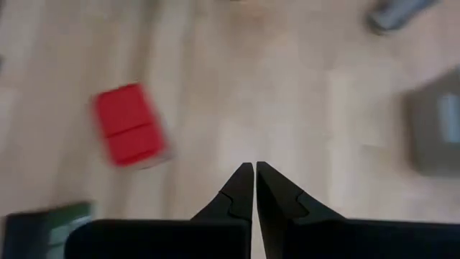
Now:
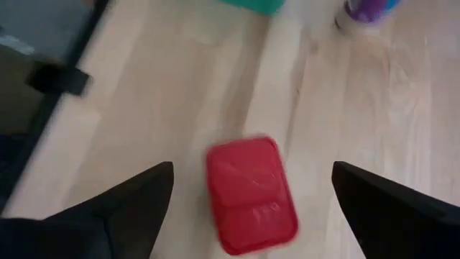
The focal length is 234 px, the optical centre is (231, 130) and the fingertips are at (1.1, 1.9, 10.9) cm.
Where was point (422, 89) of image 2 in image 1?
[290, 39]
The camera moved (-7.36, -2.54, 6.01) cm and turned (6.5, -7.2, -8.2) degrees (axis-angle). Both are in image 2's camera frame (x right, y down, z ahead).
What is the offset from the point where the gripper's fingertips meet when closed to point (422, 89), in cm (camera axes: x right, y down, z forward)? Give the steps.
Match in image 1: (290, 39)
Lens distortion: small
With the camera's turn undone = (290, 39) rotated by (-6.5, 7.2, 8.2) degrees = (331, 76)
Shift in x = 331 - 422 = -91 px
Pixels from centre = 331 - 231 = 100 px
Depth = (focal length * move right - pixels from centre * move ahead) / shift = (234 * (-7.36) - 100 * 6.01) / (-91) = (-1722.24 - 601) / (-91) = -2323.24 / (-91) = 25.5 cm
Right of the camera: about 21.2 cm
Down from the camera: about -4.5 cm
Offset = (right, down, depth) - fingertips = (21.2, -4.5, 25.5) - (1.1, 1.9, 10.9) = (20.1, -6.4, 14.6) cm
Between the fingers? no
